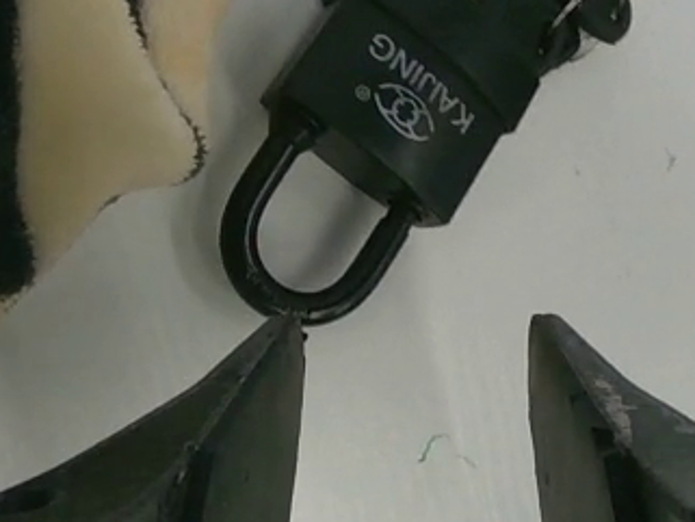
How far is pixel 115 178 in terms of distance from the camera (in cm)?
13.9

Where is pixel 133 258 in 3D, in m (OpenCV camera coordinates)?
(-0.047, -0.001, 0.191)

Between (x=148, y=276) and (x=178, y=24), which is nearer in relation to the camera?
(x=178, y=24)

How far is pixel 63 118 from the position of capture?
0.391 feet

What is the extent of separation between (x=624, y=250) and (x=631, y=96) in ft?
0.163

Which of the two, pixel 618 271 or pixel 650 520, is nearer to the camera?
pixel 650 520

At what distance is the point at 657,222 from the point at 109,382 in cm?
17.3

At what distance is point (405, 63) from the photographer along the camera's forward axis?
19.5cm

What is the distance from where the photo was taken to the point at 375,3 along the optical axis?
19.5 cm

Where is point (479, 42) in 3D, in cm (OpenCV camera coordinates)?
(3.2, -5.3, 20.2)

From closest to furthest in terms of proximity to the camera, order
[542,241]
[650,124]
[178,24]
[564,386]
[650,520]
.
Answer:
1. [650,520]
2. [564,386]
3. [178,24]
4. [542,241]
5. [650,124]

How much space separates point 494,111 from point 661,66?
9.5 cm

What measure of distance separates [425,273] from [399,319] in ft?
0.047

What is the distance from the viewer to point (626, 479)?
0.079 m

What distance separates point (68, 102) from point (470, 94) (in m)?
0.110

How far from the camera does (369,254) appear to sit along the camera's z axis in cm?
20.4

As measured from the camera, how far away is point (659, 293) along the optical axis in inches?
10.32

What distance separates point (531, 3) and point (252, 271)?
0.365 ft

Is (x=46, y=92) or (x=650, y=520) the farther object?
(x=46, y=92)

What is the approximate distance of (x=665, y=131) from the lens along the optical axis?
26.8 cm

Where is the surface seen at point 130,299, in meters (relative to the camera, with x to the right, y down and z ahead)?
(-0.047, 0.008, 0.190)

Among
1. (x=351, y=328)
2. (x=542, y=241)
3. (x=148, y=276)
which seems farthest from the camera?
(x=542, y=241)

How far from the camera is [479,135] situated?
0.206 m
